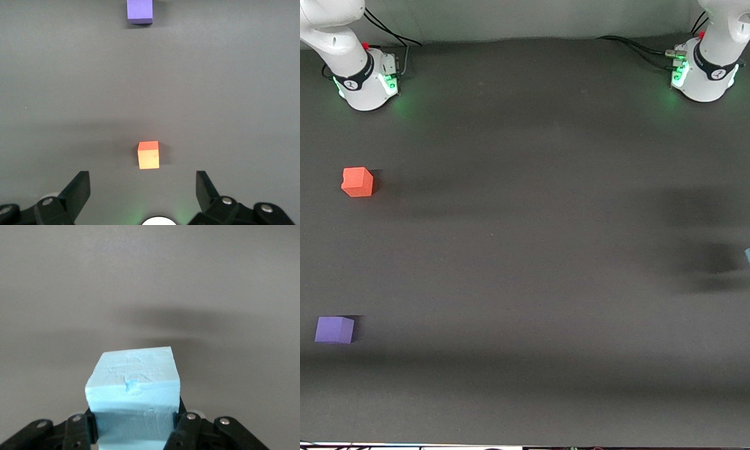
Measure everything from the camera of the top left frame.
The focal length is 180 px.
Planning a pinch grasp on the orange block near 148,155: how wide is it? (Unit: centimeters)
It's about 6.3cm across.
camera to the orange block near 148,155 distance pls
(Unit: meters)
Estimated at 0.545m.
